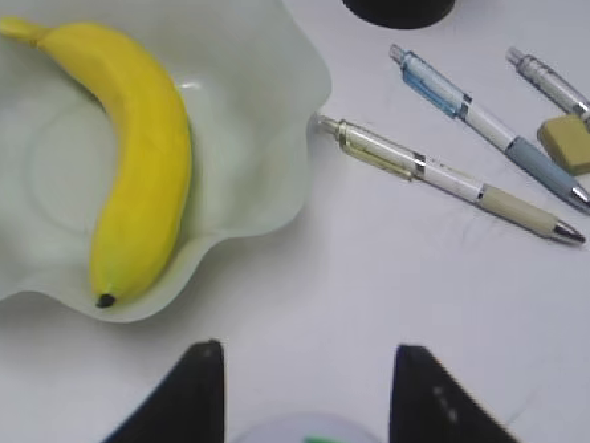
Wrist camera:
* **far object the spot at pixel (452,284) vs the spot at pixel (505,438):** the spot at pixel (452,284)
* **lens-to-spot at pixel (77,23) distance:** 34.8 centimetres
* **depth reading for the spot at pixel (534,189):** 34.1 centimetres
